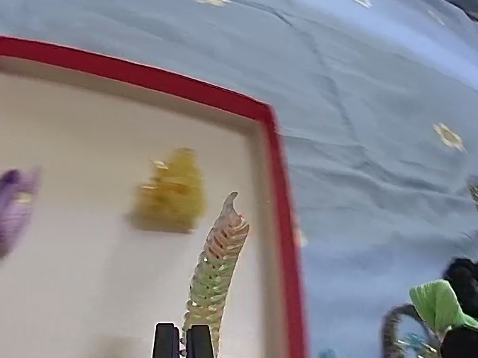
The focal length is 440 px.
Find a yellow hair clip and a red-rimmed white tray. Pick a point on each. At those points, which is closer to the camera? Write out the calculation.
Yellow hair clip: at (168, 191), depth ≈ 23.5 cm
Red-rimmed white tray: at (280, 186), depth ≈ 27.2 cm
Comparison: 23.5 < 27.2
Closer to the camera: yellow hair clip
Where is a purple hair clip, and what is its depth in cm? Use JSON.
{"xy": [1, 213], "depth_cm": 20.9}
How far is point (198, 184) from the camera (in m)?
0.244
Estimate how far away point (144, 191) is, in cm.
24.1
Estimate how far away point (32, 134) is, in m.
0.263
